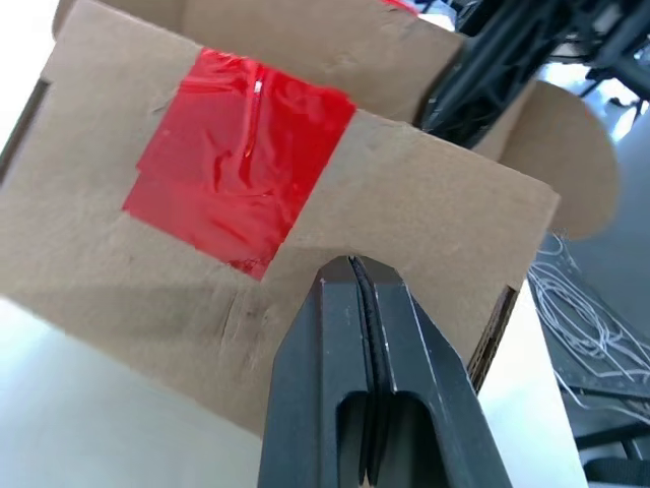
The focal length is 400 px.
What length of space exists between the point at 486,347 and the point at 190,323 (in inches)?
2.97

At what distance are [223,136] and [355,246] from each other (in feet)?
0.150

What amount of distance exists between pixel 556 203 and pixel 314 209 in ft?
0.207

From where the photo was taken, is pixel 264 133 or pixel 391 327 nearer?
pixel 391 327

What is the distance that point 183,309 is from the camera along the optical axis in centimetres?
10.0

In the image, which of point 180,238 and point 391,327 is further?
point 180,238

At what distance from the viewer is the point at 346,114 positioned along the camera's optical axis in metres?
0.106

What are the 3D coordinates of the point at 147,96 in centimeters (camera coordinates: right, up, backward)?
(-4.9, 4.2, -11.0)

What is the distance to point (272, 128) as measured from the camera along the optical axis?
0.106 metres

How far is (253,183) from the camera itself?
10.5 cm

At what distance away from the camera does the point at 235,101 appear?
0.347 feet

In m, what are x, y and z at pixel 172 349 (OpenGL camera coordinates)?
(-0.038, -0.026, -0.098)

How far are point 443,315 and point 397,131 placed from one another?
0.049 metres

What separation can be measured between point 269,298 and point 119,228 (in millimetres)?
44

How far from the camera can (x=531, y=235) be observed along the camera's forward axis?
103mm

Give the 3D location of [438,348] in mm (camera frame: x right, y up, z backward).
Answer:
(19, -17, -67)

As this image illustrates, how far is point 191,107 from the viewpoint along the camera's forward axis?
0.352 ft

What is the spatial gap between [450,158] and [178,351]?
0.279 ft

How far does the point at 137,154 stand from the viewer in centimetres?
10.8

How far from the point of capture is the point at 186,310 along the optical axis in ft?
0.327
